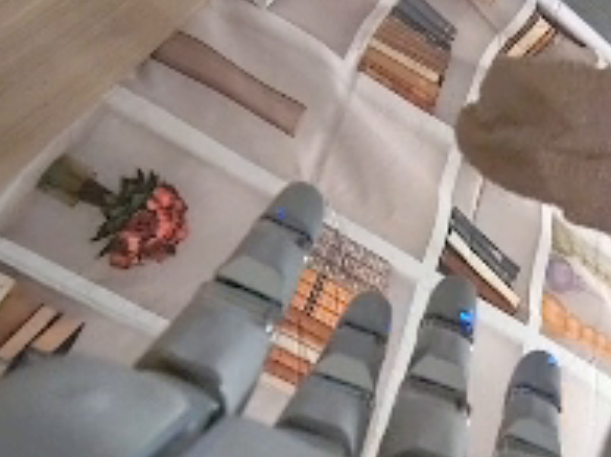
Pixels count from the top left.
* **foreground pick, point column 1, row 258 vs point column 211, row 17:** Point column 1, row 258
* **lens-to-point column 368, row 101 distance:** 84.2 centimeters
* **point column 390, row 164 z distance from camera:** 80.4 centimeters
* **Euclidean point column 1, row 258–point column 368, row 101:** 41.4 centimeters
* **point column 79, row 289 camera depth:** 60.7 centimeters
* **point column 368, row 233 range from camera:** 73.8 centimeters
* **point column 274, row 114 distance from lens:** 78.1 centimeters
